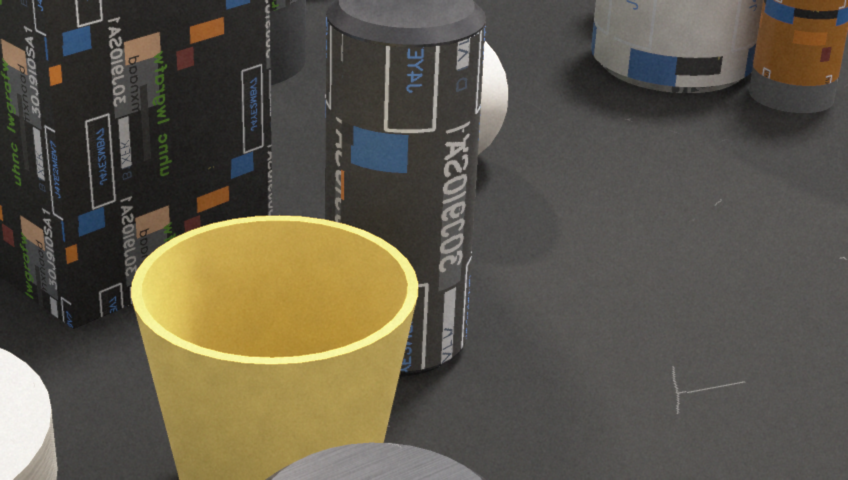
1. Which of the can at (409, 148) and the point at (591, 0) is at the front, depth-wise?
The can at (409, 148).
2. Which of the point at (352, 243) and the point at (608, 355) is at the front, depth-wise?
The point at (352, 243).
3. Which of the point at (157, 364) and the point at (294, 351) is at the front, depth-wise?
The point at (157, 364).
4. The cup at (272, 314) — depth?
About 483mm.
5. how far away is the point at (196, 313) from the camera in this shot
About 469mm.
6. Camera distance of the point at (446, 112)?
About 486mm.
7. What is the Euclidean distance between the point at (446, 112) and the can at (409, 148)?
About 17mm.
